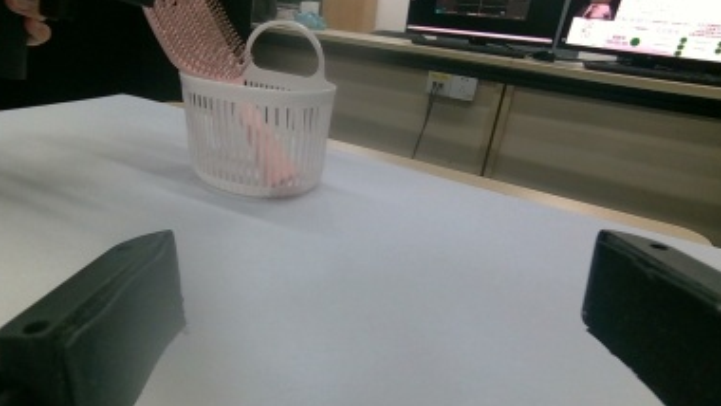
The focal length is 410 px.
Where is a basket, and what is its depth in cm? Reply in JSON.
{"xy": [257, 122], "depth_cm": 32.1}
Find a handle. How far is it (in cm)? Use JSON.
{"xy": [6, 21], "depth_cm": 31.6}
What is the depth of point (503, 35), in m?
1.624
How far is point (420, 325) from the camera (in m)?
0.232
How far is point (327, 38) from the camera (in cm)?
153.0
